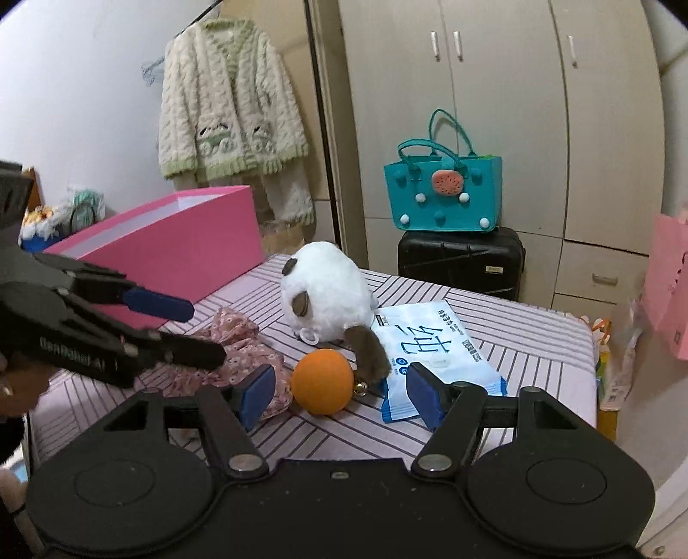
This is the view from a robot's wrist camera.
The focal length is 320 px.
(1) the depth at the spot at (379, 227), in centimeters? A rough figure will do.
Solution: ~113 centimeters
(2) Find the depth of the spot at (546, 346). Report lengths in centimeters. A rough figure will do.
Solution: ~22 centimeters
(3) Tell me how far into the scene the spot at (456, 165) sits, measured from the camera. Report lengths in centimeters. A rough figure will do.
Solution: ~72 centimeters
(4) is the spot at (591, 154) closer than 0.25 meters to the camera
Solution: No
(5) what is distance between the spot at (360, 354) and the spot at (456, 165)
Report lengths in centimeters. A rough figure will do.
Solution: ~70 centimeters
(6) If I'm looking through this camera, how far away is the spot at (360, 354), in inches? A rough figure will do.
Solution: ~8 inches
